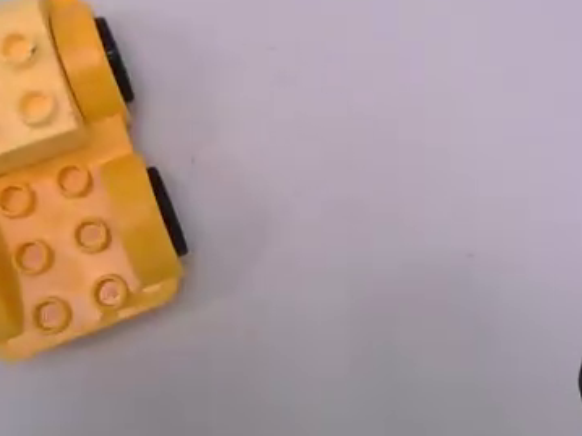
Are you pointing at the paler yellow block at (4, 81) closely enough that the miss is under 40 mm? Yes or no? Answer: no
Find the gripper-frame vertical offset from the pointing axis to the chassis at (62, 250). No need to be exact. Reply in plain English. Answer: The up/down offset of the chassis at (62, 250) from the tool axis, in the gripper's own frame, is 30 mm down.
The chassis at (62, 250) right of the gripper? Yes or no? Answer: no
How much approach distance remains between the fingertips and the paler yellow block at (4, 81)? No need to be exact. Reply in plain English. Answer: The remaining forward travel before the fingers are even with the paler yellow block at (4, 81) is 77 mm.
